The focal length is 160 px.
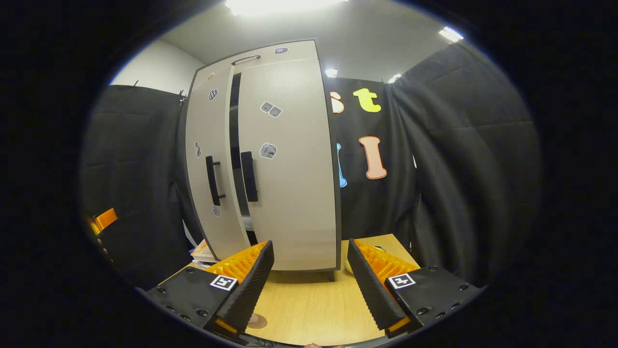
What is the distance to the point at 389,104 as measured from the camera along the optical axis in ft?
3.151

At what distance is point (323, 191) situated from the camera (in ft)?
1.296

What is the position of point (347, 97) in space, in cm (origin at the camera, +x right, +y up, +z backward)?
(26.9, 65.0, -95.4)

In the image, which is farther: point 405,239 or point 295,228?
point 405,239

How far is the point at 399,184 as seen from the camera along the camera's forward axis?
92.5 cm

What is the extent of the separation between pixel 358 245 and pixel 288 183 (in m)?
0.271

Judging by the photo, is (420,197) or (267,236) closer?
(267,236)

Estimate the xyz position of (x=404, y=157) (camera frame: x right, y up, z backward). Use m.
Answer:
(0.649, 0.158, -0.916)

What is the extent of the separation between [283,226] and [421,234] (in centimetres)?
93.0

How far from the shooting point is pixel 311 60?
327 mm

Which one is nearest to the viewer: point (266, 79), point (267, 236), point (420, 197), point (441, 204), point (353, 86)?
point (266, 79)

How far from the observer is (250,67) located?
0.977 feet

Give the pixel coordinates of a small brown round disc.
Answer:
[260, 321]

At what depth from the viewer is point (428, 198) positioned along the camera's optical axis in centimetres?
75.9

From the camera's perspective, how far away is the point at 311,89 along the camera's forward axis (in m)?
0.342

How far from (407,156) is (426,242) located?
0.674 m

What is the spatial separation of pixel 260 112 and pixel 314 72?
7.91 inches

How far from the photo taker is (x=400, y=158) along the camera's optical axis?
0.924 m
